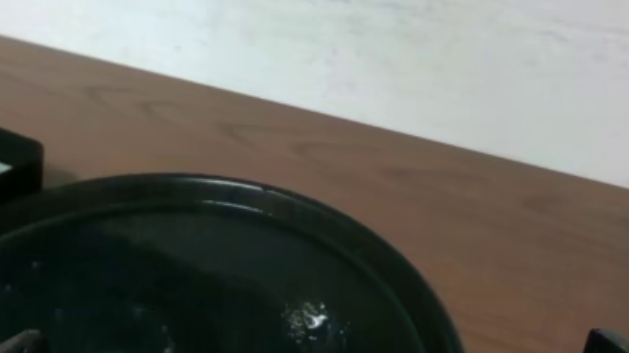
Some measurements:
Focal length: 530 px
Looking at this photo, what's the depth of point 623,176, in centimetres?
~56.6 centimetres.
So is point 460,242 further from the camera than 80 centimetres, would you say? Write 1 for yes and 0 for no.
0
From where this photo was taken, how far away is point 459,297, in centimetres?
~38.2 centimetres.
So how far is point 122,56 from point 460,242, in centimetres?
~54.4 centimetres.
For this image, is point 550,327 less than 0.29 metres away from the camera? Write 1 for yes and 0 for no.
0
